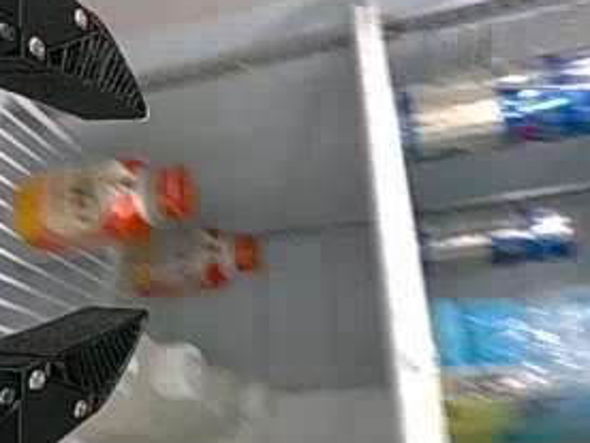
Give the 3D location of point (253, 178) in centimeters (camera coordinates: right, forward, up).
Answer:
(-4.7, 52.1, 4.8)

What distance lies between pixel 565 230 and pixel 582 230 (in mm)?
25

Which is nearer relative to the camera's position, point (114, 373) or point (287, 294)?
point (114, 373)

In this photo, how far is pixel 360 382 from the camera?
0.508 meters

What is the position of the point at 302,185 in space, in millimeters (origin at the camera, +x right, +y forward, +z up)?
(9, 533, 42)

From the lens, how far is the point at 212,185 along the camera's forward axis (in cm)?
53.3

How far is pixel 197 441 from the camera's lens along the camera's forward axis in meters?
0.522

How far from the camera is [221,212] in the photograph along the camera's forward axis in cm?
57.6

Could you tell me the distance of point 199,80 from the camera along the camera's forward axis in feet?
1.300

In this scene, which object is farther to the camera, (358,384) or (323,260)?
(323,260)

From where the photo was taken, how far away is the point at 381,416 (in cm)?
48.7

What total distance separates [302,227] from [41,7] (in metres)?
0.491

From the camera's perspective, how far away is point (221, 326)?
1.925 ft

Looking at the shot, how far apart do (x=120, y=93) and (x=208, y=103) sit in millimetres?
261

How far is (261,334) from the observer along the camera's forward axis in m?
0.566

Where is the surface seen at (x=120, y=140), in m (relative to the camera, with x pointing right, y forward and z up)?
(-0.172, 0.458, 0.080)

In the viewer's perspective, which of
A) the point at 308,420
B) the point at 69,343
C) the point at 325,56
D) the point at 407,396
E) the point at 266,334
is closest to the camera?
the point at 69,343

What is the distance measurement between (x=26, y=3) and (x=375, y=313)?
0.477 m

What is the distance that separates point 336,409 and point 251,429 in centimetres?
9.8

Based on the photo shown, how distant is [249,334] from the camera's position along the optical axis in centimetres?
57.1

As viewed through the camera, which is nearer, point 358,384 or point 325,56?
point 325,56

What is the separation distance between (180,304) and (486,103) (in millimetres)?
443

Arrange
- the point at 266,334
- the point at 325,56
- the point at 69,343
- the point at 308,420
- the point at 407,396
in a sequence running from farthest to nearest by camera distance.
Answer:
the point at 266,334, the point at 308,420, the point at 325,56, the point at 407,396, the point at 69,343
